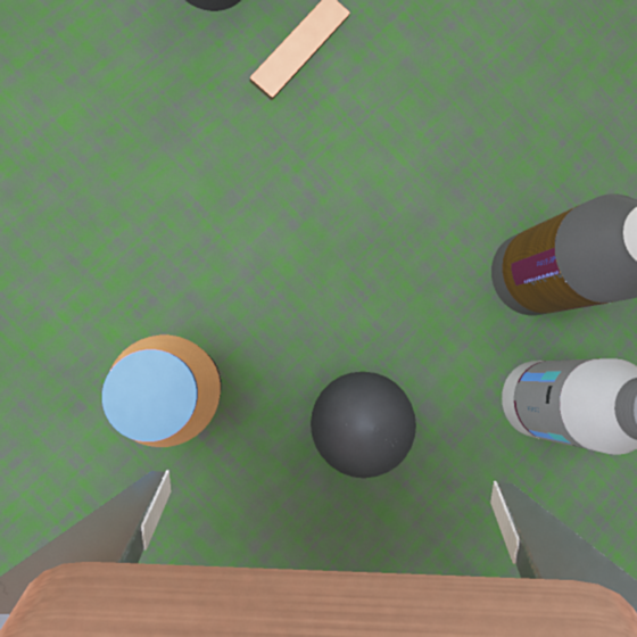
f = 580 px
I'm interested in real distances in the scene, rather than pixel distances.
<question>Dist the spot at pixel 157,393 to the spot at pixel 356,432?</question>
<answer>12 centimetres</answer>
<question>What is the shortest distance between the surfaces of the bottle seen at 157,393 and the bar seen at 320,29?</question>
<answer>16 centimetres</answer>
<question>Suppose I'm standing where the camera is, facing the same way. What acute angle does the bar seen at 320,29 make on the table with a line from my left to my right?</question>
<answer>51 degrees</answer>
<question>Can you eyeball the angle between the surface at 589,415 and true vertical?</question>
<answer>27 degrees</answer>
